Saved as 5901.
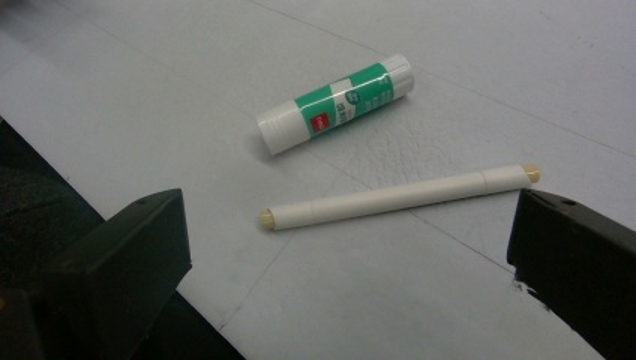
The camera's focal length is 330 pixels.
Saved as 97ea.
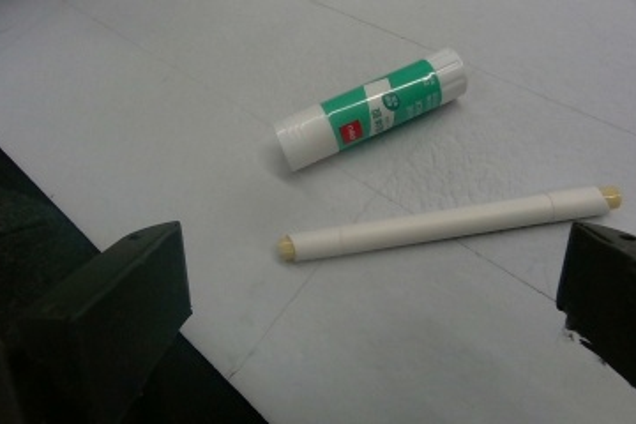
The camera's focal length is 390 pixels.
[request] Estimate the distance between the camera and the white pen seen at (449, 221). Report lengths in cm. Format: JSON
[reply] {"estimate_cm": 16.9}
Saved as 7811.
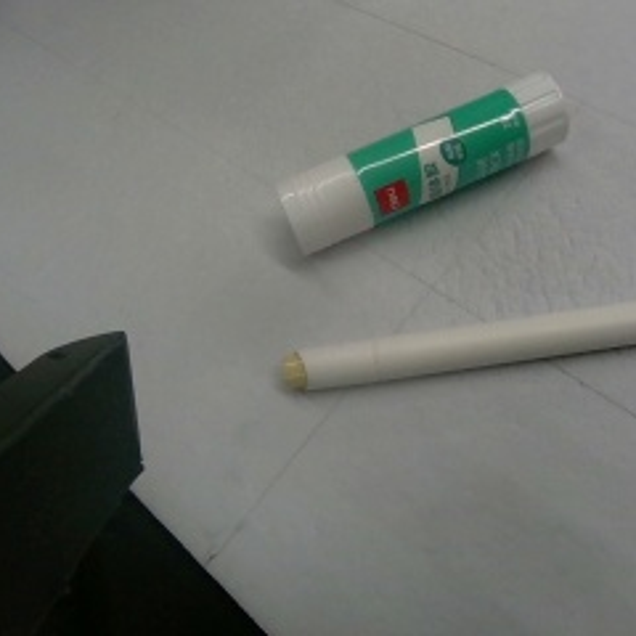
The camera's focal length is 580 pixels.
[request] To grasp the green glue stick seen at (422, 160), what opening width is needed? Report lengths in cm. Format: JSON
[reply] {"estimate_cm": 2.5}
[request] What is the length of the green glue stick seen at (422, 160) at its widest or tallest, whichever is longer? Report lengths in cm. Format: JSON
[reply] {"estimate_cm": 9.5}
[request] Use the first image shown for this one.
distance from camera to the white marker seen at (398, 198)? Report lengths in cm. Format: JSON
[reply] {"estimate_cm": 17.4}
